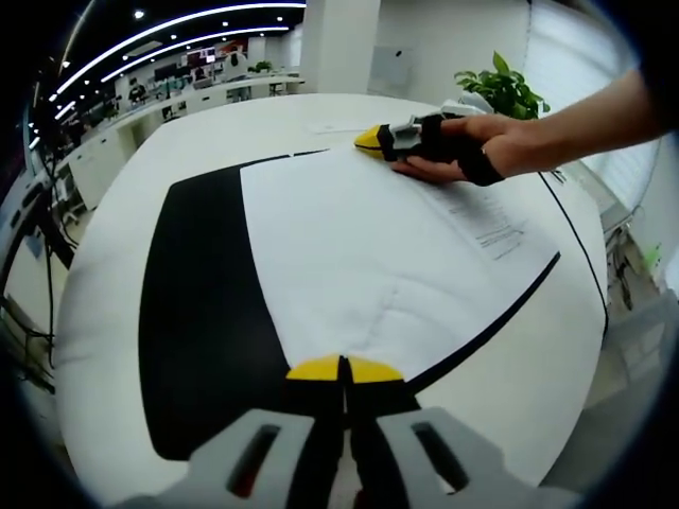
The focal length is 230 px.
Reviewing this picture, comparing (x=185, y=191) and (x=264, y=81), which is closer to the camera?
(x=185, y=191)

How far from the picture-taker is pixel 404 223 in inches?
8.05

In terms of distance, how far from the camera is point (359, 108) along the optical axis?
0.598 m

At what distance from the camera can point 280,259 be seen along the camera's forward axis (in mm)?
167

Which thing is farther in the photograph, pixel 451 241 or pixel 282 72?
pixel 282 72

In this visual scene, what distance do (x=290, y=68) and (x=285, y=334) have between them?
6.253 metres

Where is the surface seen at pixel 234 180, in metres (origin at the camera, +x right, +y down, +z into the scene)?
(-0.133, -0.092, 0.246)

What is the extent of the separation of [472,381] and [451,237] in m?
0.132

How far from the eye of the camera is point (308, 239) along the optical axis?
0.600ft

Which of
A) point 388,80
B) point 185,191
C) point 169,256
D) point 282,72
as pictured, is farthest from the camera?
point 282,72

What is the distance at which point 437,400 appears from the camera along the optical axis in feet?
0.349

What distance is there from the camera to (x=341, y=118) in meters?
0.481

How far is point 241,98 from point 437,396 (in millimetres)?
4917

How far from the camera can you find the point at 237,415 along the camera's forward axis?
91 mm

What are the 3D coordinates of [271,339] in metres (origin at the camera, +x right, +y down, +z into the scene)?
(-0.044, 0.053, 0.127)

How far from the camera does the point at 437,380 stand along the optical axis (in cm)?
11.6

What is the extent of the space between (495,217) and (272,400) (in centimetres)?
29.5

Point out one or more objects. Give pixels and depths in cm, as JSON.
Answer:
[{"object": "blank page", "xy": [340, 244], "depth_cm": 18.1}]
